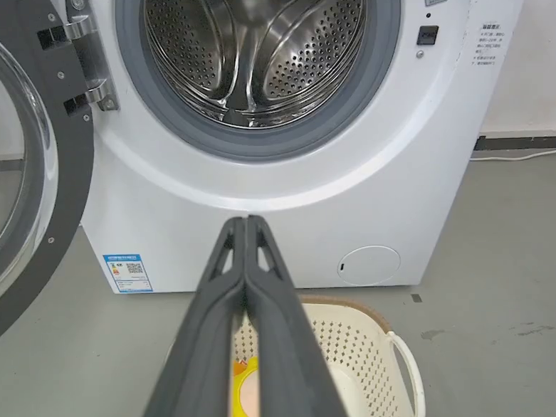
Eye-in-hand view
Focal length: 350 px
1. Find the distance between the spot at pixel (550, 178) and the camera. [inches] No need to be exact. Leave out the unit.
40
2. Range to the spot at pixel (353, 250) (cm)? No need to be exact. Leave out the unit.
62
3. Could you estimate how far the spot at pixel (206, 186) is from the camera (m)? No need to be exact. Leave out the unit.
0.54
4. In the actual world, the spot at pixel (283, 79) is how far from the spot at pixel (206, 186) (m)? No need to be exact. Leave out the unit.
0.39
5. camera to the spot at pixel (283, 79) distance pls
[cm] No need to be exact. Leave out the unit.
79
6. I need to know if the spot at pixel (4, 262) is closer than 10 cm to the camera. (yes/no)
no
